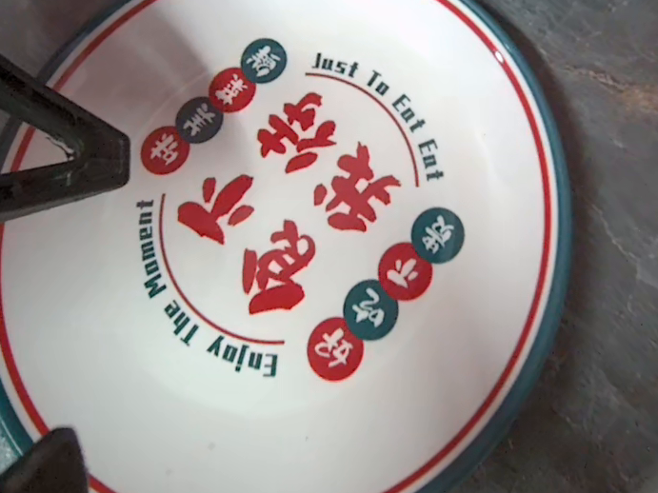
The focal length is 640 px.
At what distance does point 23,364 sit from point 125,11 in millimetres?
120

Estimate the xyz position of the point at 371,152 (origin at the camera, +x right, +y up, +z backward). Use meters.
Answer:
(0.016, 0.033, -0.232)

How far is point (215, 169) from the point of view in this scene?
0.240m

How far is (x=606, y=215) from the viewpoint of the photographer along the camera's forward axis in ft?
0.728

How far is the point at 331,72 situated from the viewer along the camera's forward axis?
0.242 metres

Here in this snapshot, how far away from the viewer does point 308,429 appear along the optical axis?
21.2 centimetres

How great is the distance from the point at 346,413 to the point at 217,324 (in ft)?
0.166

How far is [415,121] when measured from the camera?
232 mm

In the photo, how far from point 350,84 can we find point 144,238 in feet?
0.297

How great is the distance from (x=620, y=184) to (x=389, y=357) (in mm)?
100

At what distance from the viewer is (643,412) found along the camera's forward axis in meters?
0.207

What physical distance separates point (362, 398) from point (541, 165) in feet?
0.296

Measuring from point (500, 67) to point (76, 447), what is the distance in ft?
0.561

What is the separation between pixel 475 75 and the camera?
0.222 metres

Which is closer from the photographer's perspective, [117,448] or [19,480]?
[19,480]

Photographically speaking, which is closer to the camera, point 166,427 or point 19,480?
point 19,480

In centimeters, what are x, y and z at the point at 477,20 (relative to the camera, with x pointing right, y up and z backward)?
(5.4, 7.7, -22.0)

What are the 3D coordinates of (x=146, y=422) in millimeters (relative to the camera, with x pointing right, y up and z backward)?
(-55, -48, -219)

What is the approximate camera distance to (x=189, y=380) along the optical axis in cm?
22.3

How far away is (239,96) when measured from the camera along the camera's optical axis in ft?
0.807
